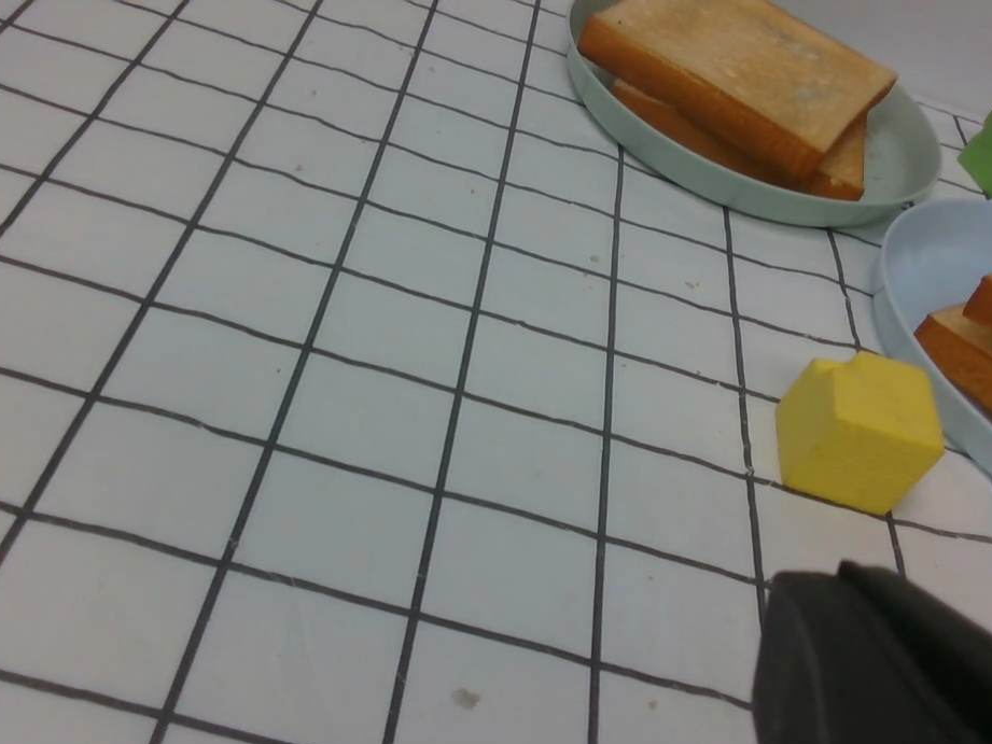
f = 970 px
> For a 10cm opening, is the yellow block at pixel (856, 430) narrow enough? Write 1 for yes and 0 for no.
1
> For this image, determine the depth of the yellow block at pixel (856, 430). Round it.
29cm
